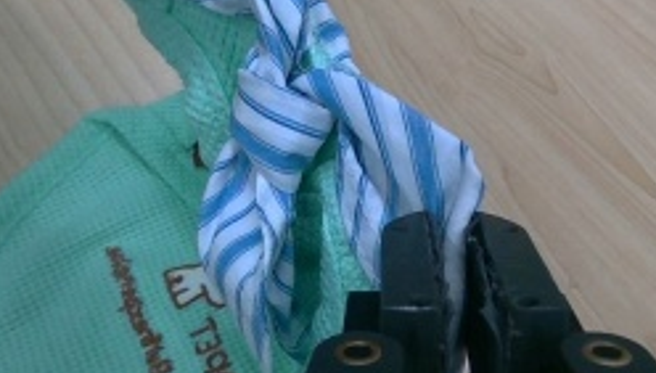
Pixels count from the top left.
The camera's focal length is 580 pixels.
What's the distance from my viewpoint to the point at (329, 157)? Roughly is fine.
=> About 101 mm.
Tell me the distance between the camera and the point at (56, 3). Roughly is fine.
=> About 278 mm.
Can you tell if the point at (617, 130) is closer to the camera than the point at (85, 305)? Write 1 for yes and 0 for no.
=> 0
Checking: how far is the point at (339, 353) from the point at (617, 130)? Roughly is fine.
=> About 231 mm.
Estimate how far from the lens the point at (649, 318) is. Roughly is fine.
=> About 210 mm.
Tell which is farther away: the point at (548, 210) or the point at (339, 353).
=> The point at (548, 210).
